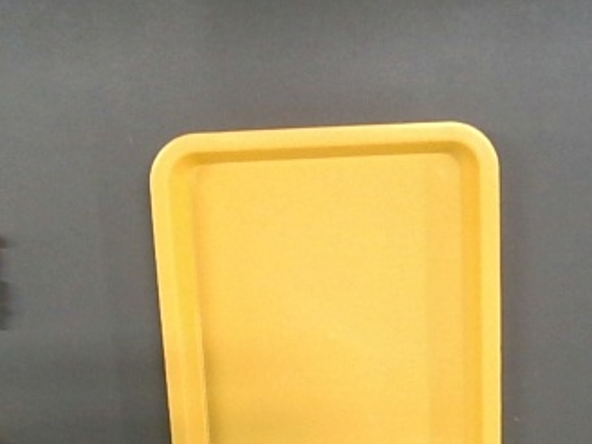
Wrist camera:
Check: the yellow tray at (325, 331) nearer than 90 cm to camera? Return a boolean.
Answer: true
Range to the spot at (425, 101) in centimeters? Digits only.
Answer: 55.1
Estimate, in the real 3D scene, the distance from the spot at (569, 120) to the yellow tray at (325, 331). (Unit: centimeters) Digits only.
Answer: 25.6
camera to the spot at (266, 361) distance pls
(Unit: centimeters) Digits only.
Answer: 58.0
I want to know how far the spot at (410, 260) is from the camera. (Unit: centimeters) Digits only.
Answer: 56.2
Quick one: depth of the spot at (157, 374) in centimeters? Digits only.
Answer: 59.1
